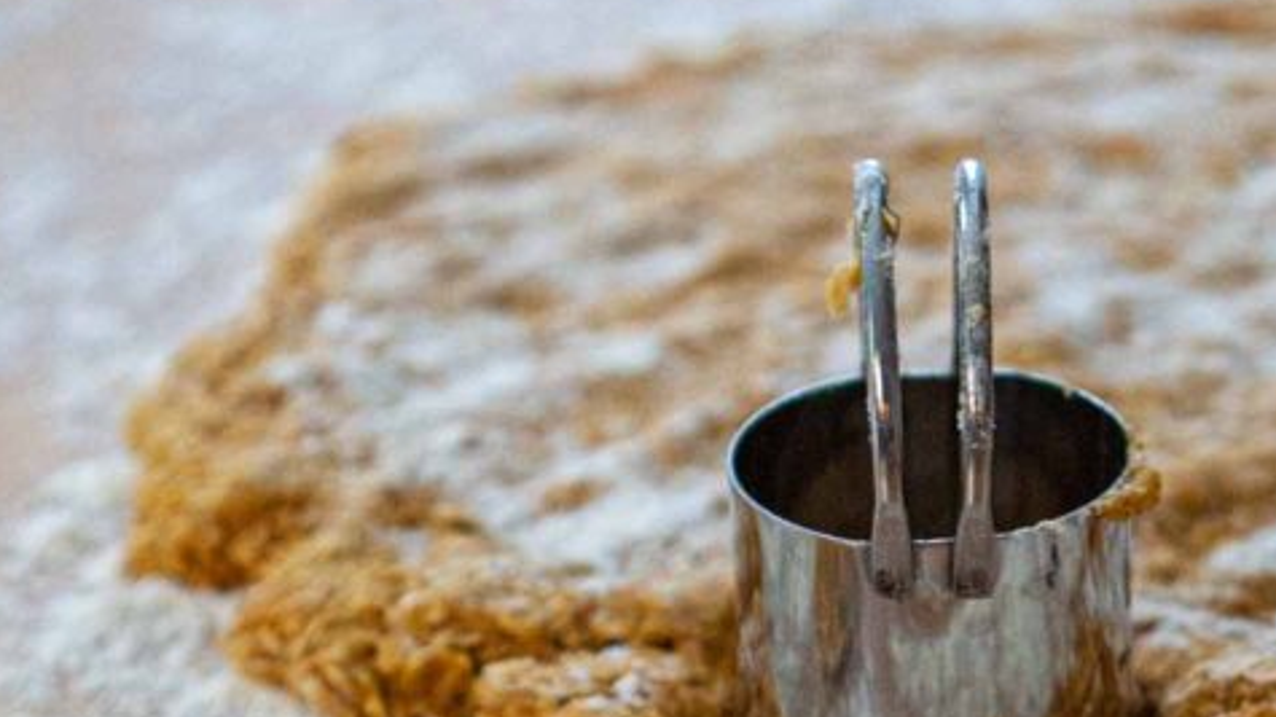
Q: What depth does the camera see the cookie cutter handle at (882, 382) at? Measure in cm.
A: Approx. 44.2 centimetres
Q: Which of these is closer to the viewer: point (116, 567) or point (874, 584)?
A: Point (874, 584)
Q: What is the depth value of the metal biscuit cutter? Measure in cm.
A: Approx. 44.8 centimetres
Q: How far is point (318, 648) from where the picture was taken? Measure in cm.
A: Approx. 50.9 centimetres
Q: What is the distance between the camera and point (307, 557)? Measure in cm.
A: Approx. 52.4 centimetres
